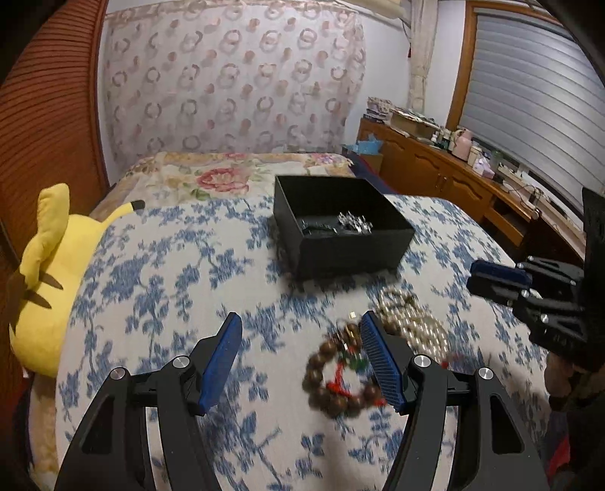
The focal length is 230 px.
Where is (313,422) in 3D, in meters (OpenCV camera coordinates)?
(0.007, 0.114, 0.132)

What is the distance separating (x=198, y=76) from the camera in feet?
4.27

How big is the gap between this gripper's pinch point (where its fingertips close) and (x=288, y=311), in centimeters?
7.3

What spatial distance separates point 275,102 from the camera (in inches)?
66.00

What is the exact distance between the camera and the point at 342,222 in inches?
11.85

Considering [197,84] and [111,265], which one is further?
[197,84]

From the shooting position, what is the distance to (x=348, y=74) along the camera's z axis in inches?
63.32

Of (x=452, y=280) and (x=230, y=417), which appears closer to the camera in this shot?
(x=230, y=417)

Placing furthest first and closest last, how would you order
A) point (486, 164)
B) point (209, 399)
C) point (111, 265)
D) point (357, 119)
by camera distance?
point (357, 119) → point (486, 164) → point (111, 265) → point (209, 399)

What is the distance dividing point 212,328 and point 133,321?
79 millimetres

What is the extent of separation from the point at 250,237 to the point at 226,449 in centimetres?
22.1

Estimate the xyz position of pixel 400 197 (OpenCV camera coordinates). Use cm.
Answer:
(19.2, -11.8, 41.8)

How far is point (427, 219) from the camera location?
1.215ft

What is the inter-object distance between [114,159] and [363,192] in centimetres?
224.7

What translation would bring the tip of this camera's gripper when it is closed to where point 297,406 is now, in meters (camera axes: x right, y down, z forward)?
(-0.003, 0.071, 0.009)

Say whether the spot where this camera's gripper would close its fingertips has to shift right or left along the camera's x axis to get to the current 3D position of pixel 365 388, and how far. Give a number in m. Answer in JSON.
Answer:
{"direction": "right", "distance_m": 0.047}

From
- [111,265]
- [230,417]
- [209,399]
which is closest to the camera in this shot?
[209,399]

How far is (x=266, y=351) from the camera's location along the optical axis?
0.17 meters

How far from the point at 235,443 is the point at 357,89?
2.42 meters

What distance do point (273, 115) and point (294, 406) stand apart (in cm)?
211.6

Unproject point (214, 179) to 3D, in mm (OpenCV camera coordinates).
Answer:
(-419, -372, 1011)

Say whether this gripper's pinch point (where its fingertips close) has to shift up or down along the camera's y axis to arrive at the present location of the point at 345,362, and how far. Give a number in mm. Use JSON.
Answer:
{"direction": "down", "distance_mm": 49}

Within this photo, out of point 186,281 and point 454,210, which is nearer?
point 186,281

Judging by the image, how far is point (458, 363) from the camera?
0.561 feet

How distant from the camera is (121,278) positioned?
19.4 cm

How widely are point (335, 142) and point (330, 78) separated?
0.66 meters

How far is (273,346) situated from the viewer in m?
0.17
